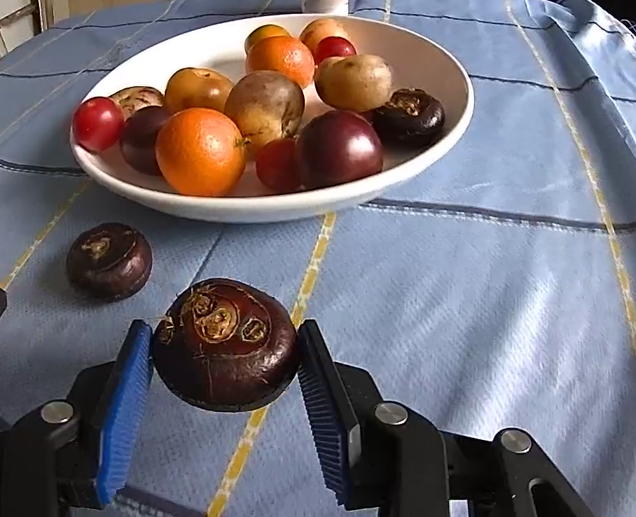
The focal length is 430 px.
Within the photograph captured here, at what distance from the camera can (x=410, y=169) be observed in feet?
0.592

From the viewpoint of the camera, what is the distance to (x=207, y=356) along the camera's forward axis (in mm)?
104

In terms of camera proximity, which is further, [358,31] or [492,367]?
[358,31]

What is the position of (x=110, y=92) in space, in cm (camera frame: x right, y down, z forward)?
(-14.5, -11.9, 26.5)

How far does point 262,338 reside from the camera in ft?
0.358

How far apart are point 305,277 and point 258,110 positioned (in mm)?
87

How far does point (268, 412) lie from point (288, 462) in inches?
0.80

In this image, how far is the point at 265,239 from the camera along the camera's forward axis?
20.4cm

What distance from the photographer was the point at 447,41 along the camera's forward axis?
1.207 feet

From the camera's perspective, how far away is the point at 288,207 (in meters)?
0.170

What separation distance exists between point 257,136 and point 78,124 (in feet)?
0.328

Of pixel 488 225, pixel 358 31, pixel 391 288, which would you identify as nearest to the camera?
pixel 391 288

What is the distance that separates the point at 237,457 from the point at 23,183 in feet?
0.801

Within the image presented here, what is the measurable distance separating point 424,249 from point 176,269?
0.379 ft

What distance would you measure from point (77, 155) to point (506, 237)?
22.7 cm

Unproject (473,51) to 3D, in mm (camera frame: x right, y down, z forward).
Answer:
(154, -184, 351)

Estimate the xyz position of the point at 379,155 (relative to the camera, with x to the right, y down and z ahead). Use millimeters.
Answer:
(27, -43, 179)

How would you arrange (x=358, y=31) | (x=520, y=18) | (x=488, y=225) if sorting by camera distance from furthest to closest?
(x=520, y=18) > (x=358, y=31) > (x=488, y=225)

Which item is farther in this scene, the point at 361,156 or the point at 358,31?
the point at 358,31

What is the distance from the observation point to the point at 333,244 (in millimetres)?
201

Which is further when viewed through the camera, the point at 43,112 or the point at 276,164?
the point at 43,112

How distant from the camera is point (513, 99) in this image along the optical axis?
0.949 ft

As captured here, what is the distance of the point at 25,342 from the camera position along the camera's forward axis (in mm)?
164
